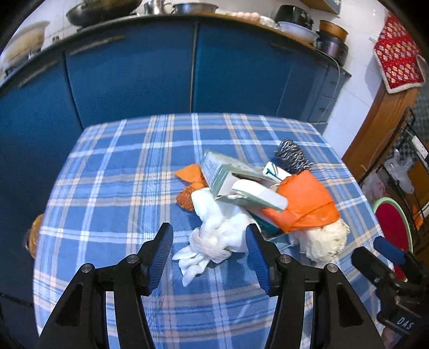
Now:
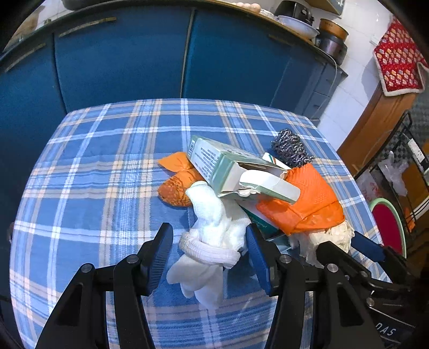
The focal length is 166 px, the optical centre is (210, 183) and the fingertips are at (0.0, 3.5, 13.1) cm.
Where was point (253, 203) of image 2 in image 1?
[256, 207]
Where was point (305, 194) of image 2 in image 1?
[301, 197]
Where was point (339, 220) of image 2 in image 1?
[333, 219]
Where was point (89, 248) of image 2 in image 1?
[117, 248]
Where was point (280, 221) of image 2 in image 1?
[279, 221]
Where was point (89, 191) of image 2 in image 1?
[115, 200]
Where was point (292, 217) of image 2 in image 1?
[289, 217]
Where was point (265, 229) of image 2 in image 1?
[267, 228]
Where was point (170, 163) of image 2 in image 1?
[185, 174]
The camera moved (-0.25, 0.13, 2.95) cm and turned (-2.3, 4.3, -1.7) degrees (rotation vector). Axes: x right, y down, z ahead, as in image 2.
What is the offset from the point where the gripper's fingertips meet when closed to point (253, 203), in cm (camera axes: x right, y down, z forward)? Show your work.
Match in image 1: (256, 207)
Lens distortion: too large to triangulate
Depth by eye ≈ 13.6 cm
Right of the camera = (x - centre x) × depth / focal length = (253 - 210) × 13.6 / 166 = 3.5 cm
Down from the camera = (y - centre y) × depth / focal length = (203 - 183) × 13.6 / 166 = 1.6 cm
Offset = (right, down, depth) - fingertips = (3.5, 1.6, 13.6) - (0.0, 3.5, 13.1) = (3.5, -1.9, 0.5) cm
Would closing now pinch that exact spot? maybe
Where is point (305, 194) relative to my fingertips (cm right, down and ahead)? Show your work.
Match in image 1: (301, 197)
Lens distortion: significant, but it mostly cancels in the depth
With the camera's turn undone = (301, 197) rotated by (2.3, -4.3, 1.7) degrees = (285, 192)
Disparity in x = 285 - 305 = -20 px
Pixels from centre = 285 - 210 = 75 px
Depth = (focal length × move right - pixels from centre × move ahead) / disparity = (166 × (-0.25) - 75 × 2.95) / (-20) = (-41.5 - 221.25) / (-20) = -262.75 / (-20) = 13.1 cm
Right of the camera ≈ 8.5 cm
Down from the camera ≈ 1.0 cm
Offset = (right, down, depth) - fingertips = (8.5, 1.0, 13.1) - (0.0, 3.5, 13.1) = (8.5, -2.5, 0.0) cm
Would closing now pinch that exact spot? no
